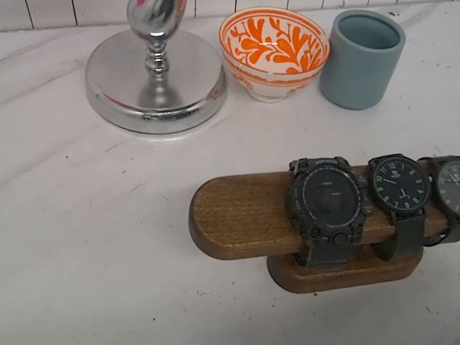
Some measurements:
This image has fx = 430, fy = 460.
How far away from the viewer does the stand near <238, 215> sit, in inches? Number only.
10.5

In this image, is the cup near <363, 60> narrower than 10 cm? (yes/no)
Yes.

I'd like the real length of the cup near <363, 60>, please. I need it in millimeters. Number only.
101

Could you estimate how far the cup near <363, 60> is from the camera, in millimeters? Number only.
423

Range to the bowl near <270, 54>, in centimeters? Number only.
48.2

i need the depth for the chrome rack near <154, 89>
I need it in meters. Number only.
0.419

